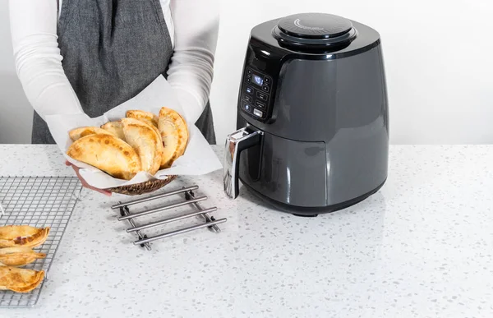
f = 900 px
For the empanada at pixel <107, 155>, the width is 0.06 m.
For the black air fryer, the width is 0.25 m.
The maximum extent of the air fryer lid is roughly 0.13 m.
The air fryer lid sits 1.43 m from the camera.
